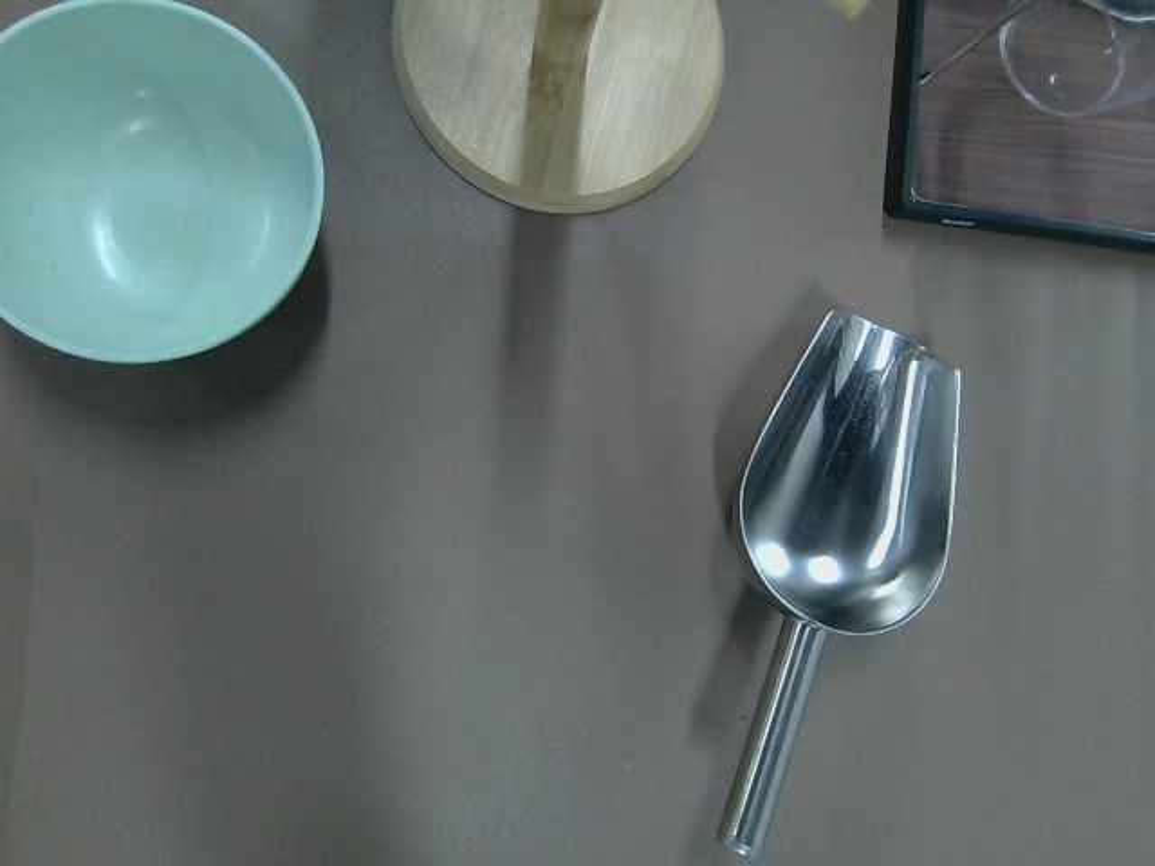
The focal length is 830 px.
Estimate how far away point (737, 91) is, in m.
0.392
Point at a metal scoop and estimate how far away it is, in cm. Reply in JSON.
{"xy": [843, 509], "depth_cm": 36.9}
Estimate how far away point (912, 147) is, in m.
0.393
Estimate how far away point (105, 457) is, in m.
0.349
